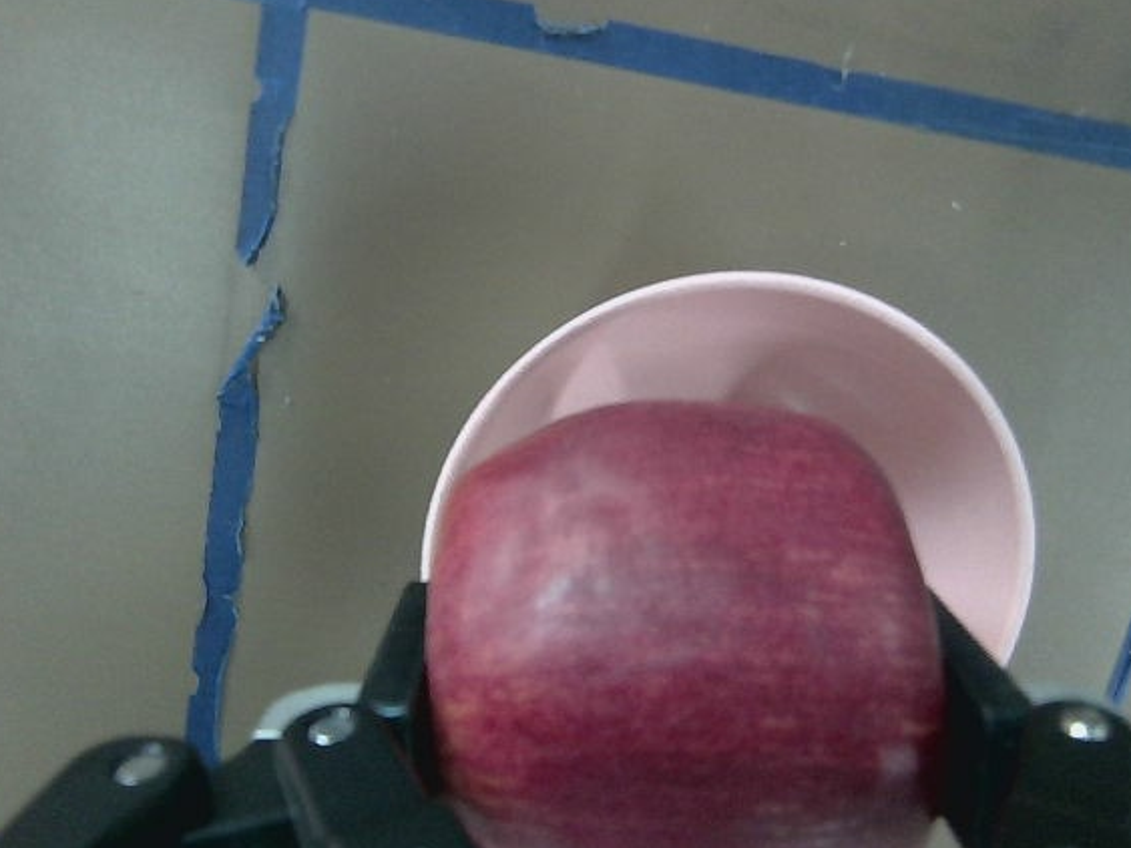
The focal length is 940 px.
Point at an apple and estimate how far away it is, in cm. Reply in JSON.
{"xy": [684, 648], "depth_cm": 11.9}
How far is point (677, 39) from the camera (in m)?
0.212
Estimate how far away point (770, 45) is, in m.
0.213
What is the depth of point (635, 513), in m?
0.129
